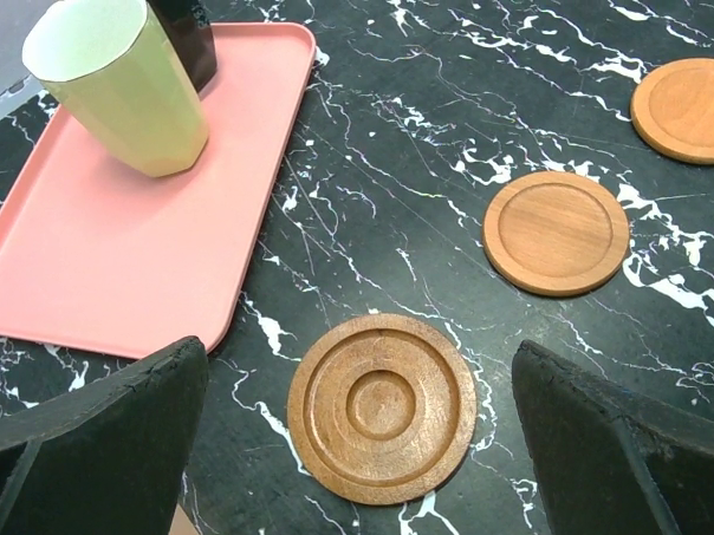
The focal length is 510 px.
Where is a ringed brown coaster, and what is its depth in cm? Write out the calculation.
Pixel: (381, 390)
Endpoints: (381, 314), (381, 503)
Apparent span = 503 - 314 = 189 px
Real span ≈ 10.7 cm
Depth = focal length * real span / apparent span = 510 * 10.7 / 189 = 28.9 cm
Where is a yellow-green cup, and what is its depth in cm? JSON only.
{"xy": [98, 56], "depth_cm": 30.1}
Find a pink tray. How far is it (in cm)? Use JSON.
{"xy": [109, 266], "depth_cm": 37.5}
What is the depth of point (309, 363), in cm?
30.9
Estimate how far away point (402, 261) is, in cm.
33.9
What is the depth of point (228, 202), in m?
0.380
